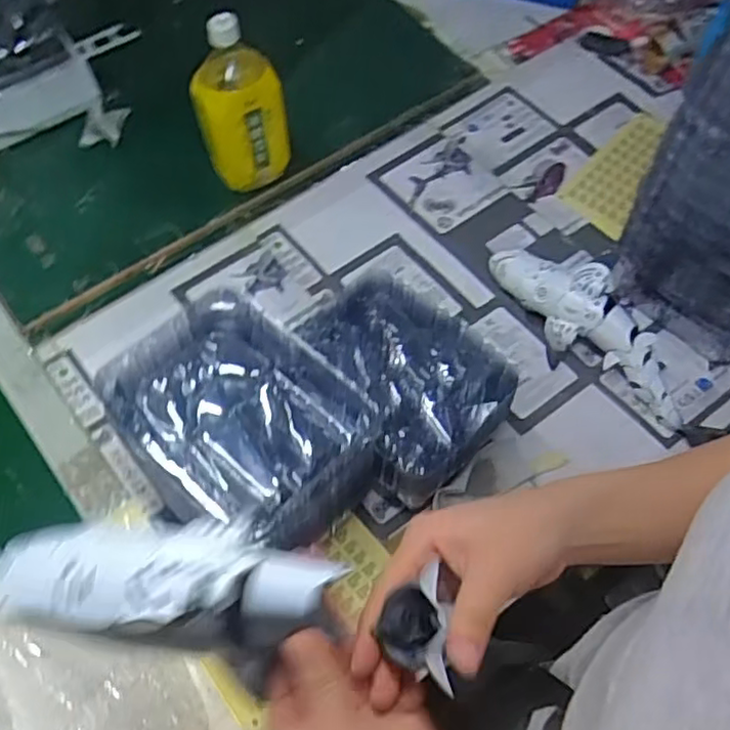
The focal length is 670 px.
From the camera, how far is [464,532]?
357 millimetres

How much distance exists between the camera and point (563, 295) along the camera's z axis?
30.47 inches

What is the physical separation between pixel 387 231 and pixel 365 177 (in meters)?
0.10

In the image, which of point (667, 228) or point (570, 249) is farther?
point (570, 249)

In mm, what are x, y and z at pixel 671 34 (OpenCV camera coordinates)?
(426, -451, 1047)

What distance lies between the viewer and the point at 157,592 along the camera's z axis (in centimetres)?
28.2

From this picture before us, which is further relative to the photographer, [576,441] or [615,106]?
[615,106]

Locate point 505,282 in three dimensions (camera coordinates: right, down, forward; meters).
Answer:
(0.164, -0.091, 0.830)

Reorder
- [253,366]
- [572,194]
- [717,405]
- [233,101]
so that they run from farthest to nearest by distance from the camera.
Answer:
[572,194]
[233,101]
[717,405]
[253,366]

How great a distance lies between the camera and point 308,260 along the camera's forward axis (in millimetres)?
877

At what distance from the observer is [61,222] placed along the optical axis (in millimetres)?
889

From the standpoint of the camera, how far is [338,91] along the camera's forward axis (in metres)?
1.07

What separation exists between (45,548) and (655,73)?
3.408 ft

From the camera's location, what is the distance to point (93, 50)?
1075mm

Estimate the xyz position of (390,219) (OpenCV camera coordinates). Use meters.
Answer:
(0.030, -0.180, 0.911)

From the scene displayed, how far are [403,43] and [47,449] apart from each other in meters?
0.79

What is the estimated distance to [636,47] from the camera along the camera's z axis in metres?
1.05

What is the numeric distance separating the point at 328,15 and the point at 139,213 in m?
0.45

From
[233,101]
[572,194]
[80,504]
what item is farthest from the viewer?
[572,194]

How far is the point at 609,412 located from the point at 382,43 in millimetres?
683

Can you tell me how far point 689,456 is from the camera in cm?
42.0

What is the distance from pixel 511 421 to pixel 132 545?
524 millimetres
